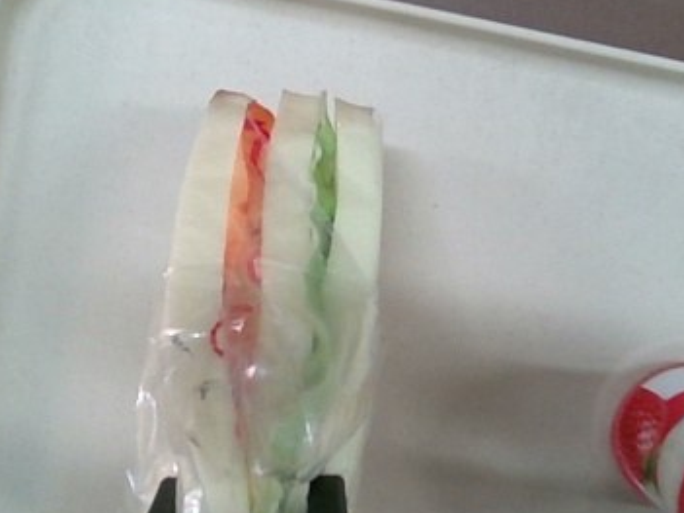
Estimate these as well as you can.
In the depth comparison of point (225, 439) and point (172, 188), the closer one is point (225, 439).
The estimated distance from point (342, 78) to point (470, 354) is 10.1 cm.
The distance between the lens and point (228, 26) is 24.5 cm.
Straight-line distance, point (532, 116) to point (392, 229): 5.8 cm.
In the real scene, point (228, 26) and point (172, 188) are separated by 5.7 cm, point to point.
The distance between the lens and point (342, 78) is 24.7 cm.
